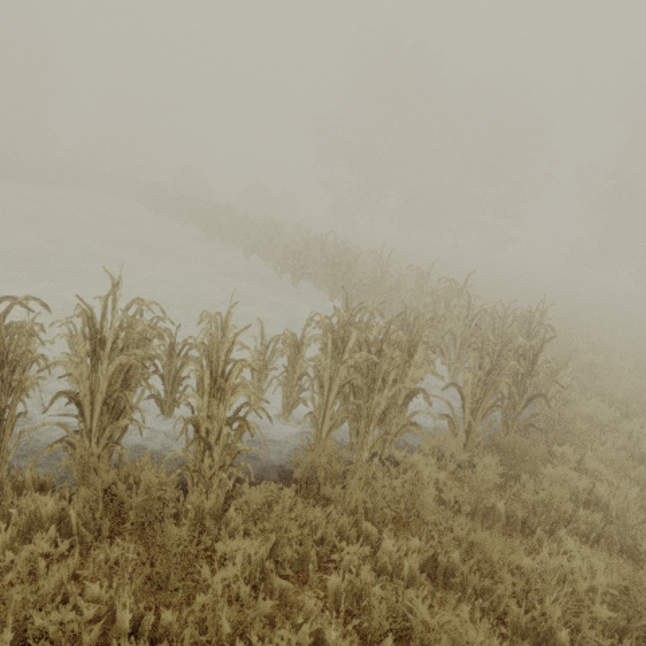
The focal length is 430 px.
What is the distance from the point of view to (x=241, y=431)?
4122 millimetres

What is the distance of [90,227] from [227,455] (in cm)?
1851

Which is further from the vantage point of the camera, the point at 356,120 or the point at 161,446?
the point at 356,120

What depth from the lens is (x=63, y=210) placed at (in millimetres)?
21757

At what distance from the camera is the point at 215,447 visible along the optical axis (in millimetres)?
4181

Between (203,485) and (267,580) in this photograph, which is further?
(203,485)

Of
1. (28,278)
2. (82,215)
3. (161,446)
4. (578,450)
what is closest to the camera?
(161,446)

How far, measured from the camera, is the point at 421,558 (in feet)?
13.3

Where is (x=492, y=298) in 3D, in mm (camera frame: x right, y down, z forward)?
(7185, -1090, 18707)

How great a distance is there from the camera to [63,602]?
9.95 ft

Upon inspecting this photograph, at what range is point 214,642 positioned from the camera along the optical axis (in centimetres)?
298

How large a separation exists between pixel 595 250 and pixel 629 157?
27.2 ft

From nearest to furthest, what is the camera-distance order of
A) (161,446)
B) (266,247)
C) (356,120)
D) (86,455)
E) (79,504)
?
(79,504), (86,455), (161,446), (266,247), (356,120)

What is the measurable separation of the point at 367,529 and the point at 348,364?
1.88 meters

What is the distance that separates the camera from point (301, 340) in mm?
6120

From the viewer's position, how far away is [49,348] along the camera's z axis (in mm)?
7366

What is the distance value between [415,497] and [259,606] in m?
2.32

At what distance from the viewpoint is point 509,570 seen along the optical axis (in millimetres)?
4249

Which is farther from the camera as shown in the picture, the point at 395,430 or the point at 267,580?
the point at 395,430
